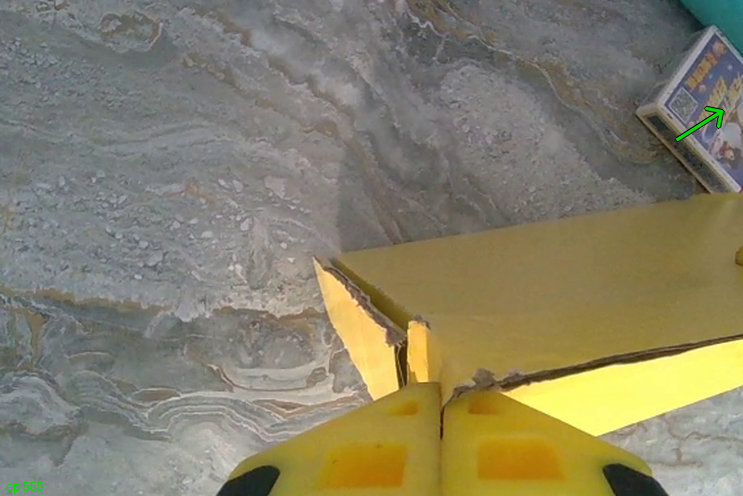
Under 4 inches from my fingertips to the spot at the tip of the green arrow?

nope

